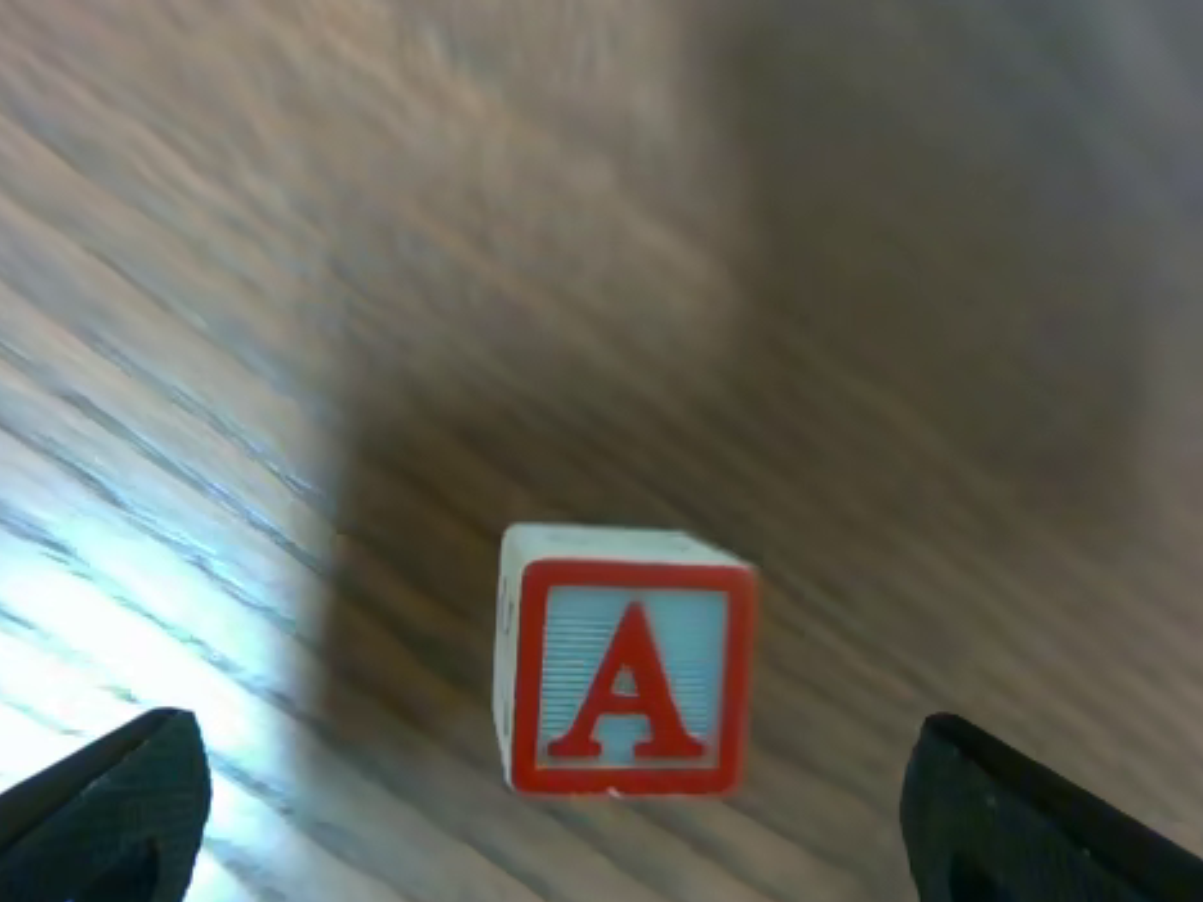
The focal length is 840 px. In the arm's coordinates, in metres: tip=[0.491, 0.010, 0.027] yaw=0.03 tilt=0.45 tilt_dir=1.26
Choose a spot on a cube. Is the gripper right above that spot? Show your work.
Cube: at (625, 695)
Where the gripper would land: (533, 742)
Error right in the picture ≈ 0.011 m
Error up in the picture ≈ 0.006 m
Picture right, in the arm's axes = (cos(yaw), sin(yaw)) = (cos(0.03), sin(0.03)) = (1.000, 0.030)
Picture up, in the arm's axes = (-sin(yaw), cos(yaw)) = (-0.030, 1.000)
Move = error right * picture right + error up * picture up = 0.011 * (1.000, 0.030) + 0.006 * (-0.030, 1.000) = (0.011, 0.006) m
New position = tip + move = (0.491, 0.010) + (0.011, 0.006) = (0.502, 0.016) m
Distance to move = sqrt(0.011^2 + 0.006^2) = 0.013 m
Lined up (within 0.02 m)? 0.013 < 0.02, so yes
